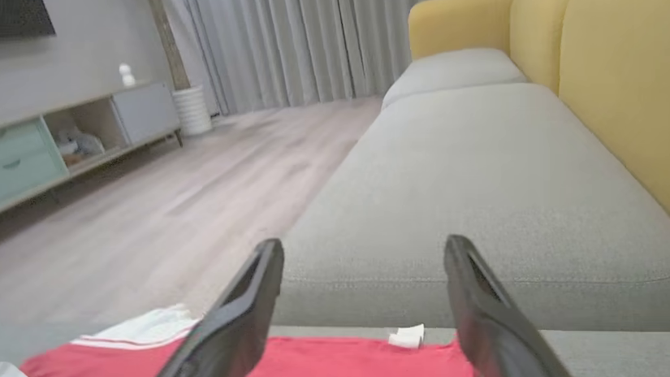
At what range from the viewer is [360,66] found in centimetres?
353.0

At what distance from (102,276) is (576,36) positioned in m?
1.626

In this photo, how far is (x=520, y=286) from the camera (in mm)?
430

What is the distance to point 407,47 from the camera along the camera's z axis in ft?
11.047

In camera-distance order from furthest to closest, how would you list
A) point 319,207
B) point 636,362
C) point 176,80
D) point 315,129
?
point 176,80 > point 315,129 > point 319,207 > point 636,362

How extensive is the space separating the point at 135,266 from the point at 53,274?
0.340 meters

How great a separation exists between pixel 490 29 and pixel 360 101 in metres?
1.273

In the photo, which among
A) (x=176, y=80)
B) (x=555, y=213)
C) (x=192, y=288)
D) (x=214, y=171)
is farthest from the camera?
(x=176, y=80)

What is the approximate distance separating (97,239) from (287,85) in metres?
2.440

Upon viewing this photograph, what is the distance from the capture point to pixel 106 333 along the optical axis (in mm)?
430

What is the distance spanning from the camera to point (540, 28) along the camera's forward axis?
4.694ft

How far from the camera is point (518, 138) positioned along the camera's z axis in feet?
2.510

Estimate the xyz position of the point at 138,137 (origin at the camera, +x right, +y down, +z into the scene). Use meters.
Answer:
(-1.250, -0.319, 2.639)

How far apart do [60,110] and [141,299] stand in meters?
1.587

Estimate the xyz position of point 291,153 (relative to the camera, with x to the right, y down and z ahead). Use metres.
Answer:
(-0.253, -0.201, 2.350)

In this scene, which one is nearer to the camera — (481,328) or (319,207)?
(481,328)

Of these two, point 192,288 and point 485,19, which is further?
point 485,19

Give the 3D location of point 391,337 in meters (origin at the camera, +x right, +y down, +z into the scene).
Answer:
(0.048, 0.126, 0.327)

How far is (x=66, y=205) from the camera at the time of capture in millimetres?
2216

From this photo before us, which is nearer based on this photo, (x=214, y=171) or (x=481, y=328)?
(x=481, y=328)

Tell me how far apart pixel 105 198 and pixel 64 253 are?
0.638 m

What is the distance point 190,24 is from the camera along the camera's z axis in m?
3.790

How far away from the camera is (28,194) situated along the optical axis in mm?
1970
